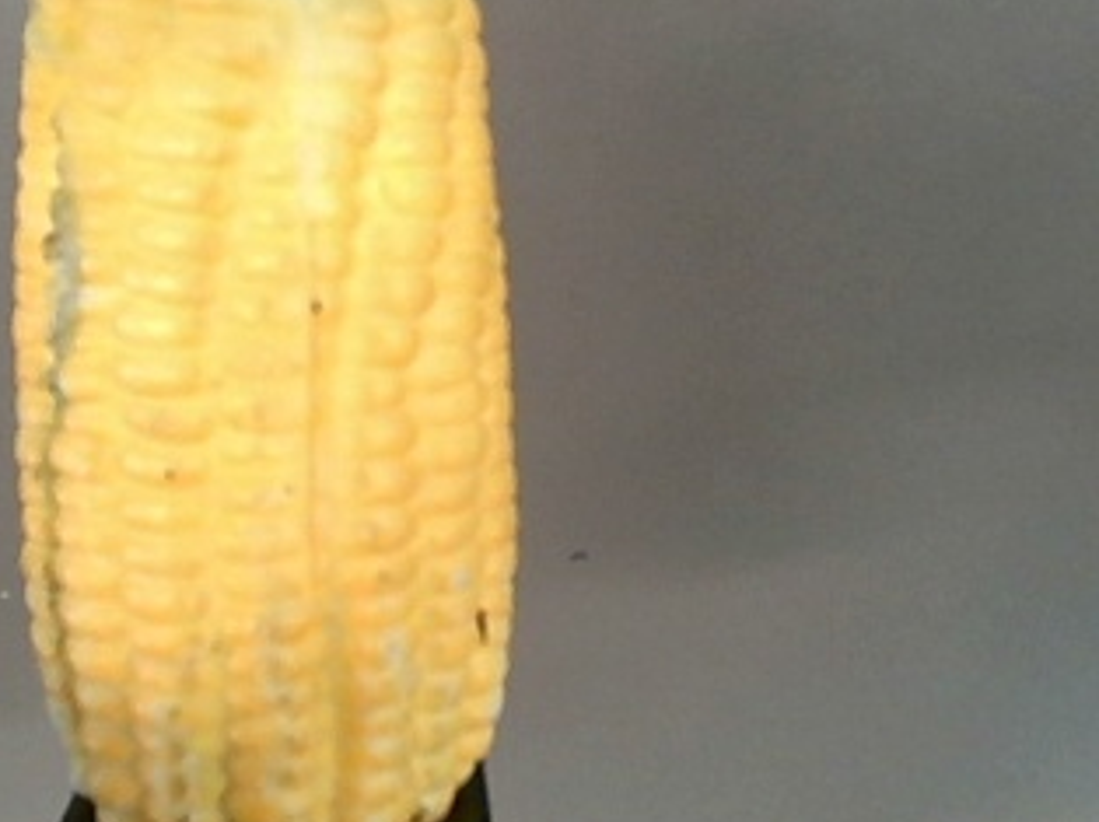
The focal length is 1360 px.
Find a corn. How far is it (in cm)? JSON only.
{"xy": [257, 250], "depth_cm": 11.5}
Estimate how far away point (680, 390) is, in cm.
30.5
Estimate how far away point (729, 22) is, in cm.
27.2
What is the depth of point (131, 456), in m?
0.117
